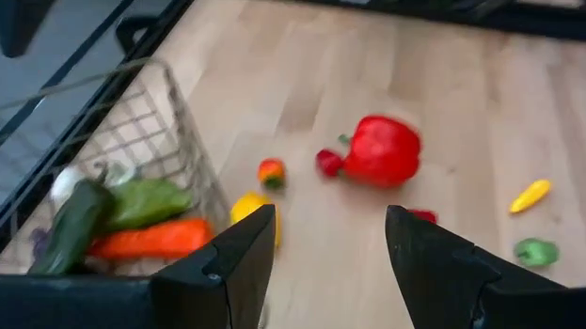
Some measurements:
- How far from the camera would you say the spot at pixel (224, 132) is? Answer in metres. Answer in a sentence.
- In this image, the depth of the spot at pixel (224, 132) is roughly 0.402 metres.
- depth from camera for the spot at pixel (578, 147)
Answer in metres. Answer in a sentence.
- Along the camera's viewing axis, the spot at pixel (578, 147) is 0.391 metres out.
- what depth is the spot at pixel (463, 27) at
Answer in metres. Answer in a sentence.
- The picture puts the spot at pixel (463, 27) at a depth of 0.522 metres.
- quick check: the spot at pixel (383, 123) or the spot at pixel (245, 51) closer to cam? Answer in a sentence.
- Looking at the spot at pixel (383, 123) and the spot at pixel (245, 51), what sits nearer the lens is the spot at pixel (383, 123).
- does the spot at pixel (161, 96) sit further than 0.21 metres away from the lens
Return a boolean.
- True
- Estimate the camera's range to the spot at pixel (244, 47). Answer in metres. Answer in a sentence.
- From where the picture was taken, the spot at pixel (244, 47) is about 0.493 metres away.
